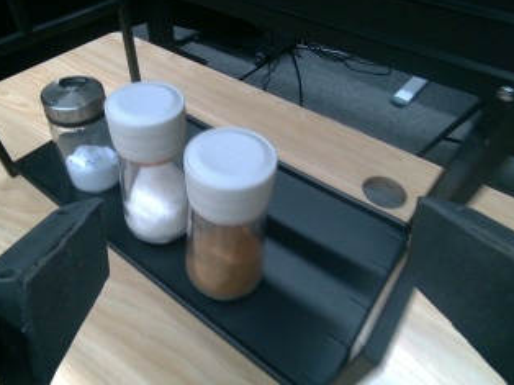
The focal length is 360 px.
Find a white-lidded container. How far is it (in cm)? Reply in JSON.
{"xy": [144, 105], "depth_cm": 24.7}
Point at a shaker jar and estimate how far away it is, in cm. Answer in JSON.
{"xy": [71, 95], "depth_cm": 30.7}
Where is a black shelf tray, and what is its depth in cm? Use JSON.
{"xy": [293, 325], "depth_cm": 28.1}
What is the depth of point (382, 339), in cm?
15.0
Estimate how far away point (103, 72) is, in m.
0.562
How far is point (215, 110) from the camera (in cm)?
49.8
